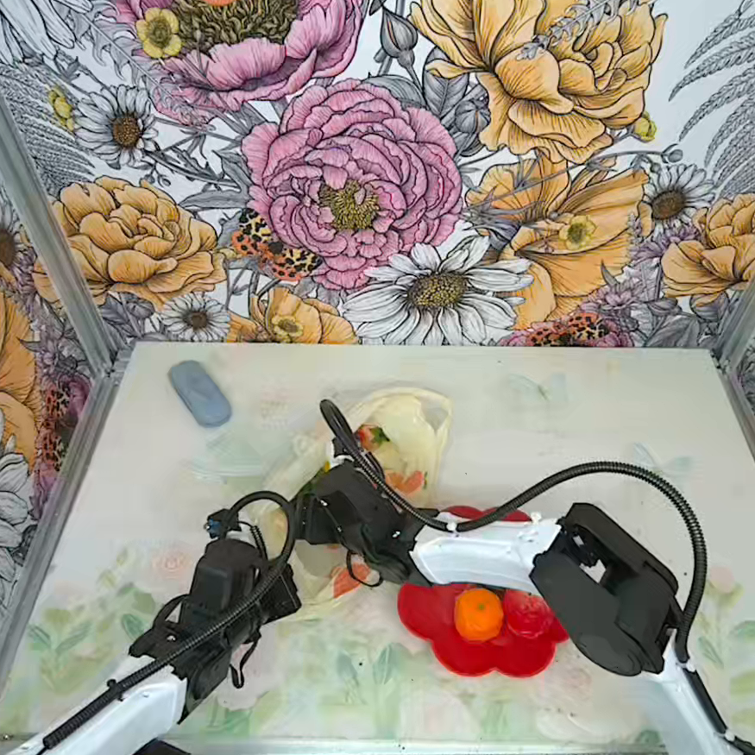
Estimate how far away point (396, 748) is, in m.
0.82
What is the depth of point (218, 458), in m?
1.10
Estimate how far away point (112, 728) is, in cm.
52.2
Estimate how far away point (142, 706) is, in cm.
55.4
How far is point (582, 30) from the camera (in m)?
0.85
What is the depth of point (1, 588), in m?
0.96
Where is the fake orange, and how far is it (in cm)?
(479, 614), 86.6 cm
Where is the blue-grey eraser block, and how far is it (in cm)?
(191, 380), 115.6 cm
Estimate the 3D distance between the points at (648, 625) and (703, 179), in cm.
75.9
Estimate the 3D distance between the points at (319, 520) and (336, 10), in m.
0.66
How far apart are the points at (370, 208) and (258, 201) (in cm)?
17.8
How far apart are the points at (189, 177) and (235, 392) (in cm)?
37.0
